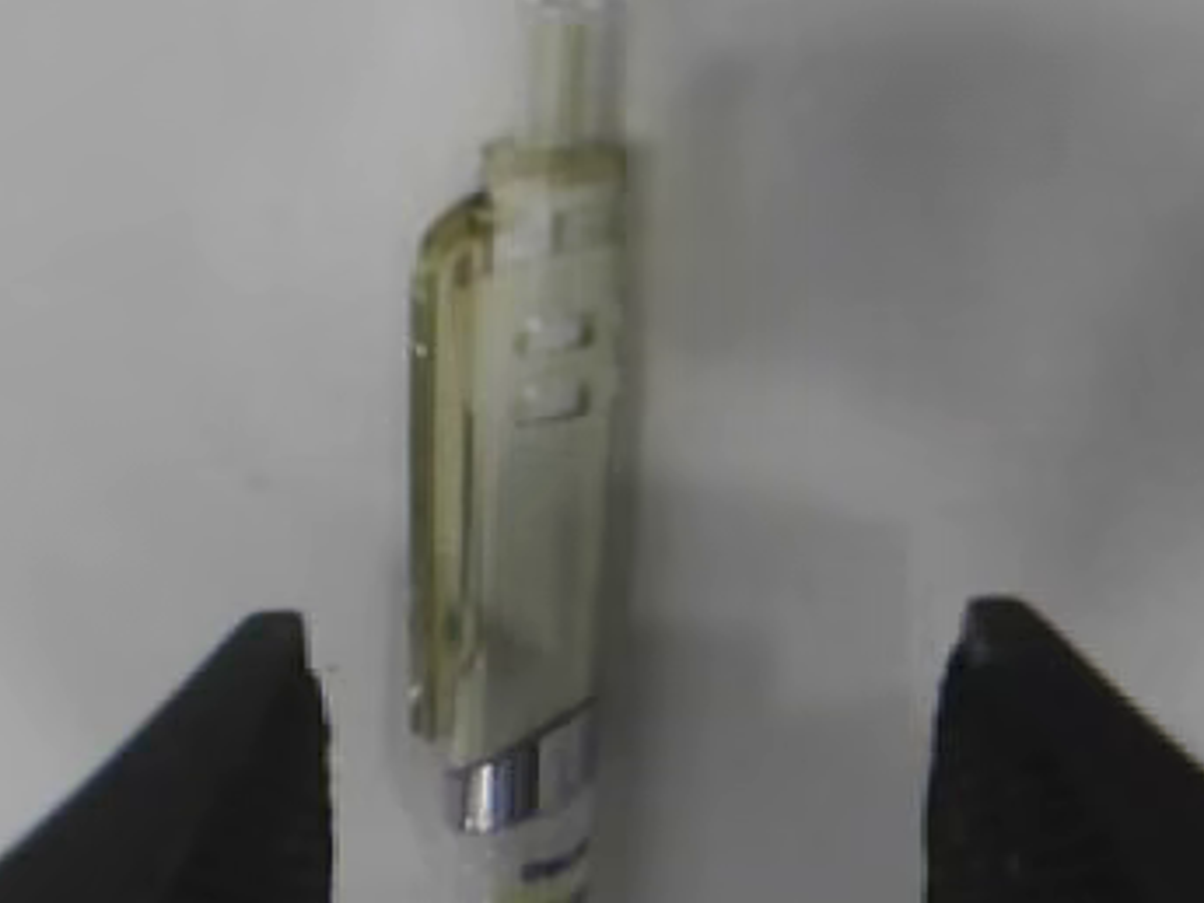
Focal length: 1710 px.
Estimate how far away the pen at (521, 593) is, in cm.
13.1
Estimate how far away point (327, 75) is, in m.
0.13
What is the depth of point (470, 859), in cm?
13.6
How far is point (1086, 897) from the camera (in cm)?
8.6
